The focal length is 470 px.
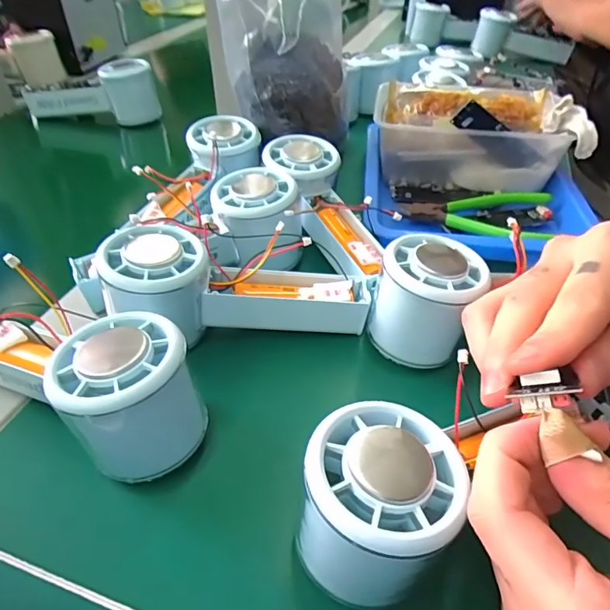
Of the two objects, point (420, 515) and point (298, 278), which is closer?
point (420, 515)

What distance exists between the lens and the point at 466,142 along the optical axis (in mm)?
385

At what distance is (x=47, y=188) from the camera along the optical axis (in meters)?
0.756

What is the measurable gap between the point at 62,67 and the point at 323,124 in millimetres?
472

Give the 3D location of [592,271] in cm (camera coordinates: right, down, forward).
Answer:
(11.3, -1.3, 18.5)

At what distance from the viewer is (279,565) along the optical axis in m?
0.198

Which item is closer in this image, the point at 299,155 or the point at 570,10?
the point at 299,155

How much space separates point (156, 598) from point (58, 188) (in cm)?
73.5

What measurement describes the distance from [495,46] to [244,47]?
57.0cm

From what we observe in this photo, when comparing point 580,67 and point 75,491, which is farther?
point 580,67

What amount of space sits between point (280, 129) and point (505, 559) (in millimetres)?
336

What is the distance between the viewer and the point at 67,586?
0.621 feet

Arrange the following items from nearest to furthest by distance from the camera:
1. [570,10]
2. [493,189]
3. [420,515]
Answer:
[420,515], [493,189], [570,10]

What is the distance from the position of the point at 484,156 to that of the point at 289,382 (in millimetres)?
264

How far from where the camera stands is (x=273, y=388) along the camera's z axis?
264 millimetres

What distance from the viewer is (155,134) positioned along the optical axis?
23.56 inches

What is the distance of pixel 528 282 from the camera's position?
19.8 centimetres

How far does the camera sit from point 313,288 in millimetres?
282

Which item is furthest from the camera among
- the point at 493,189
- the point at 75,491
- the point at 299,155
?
the point at 493,189

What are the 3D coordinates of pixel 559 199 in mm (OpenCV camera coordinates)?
(210, -87, 389)

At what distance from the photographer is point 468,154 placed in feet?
1.292

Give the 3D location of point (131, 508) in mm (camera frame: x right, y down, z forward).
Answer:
(-79, 92, 213)

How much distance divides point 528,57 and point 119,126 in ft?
2.082
